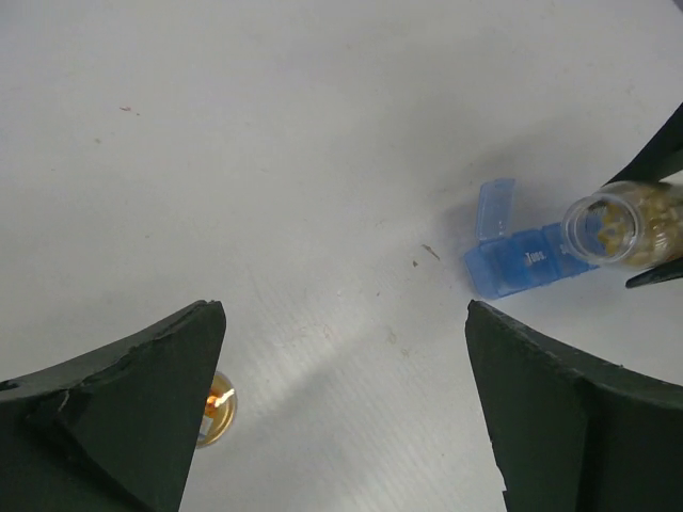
As for the surface at (190, 450) and the surface at (317, 442), the farther away is the surface at (317, 442).
The image puts the surface at (276, 280) at a depth of 0.25 m.
Checking the surface at (161, 229) against the surface at (524, 401), the farther from the camera turns out to be the surface at (161, 229).
